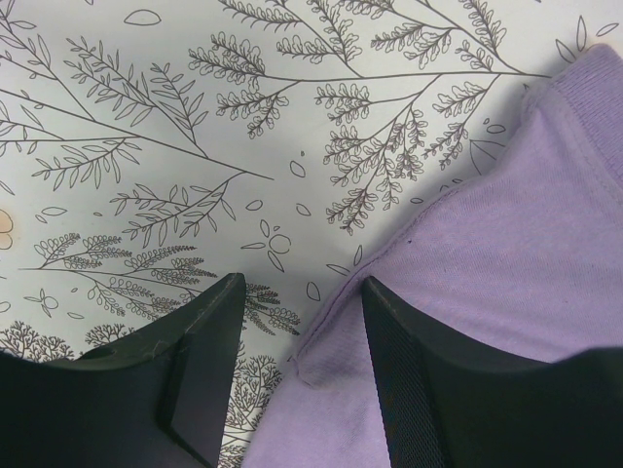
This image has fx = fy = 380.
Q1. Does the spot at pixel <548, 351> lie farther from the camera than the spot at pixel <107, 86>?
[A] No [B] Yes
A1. [B] Yes

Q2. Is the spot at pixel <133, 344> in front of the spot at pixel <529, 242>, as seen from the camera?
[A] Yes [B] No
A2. [A] Yes

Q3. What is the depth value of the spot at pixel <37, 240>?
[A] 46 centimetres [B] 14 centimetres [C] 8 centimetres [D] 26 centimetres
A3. [B] 14 centimetres

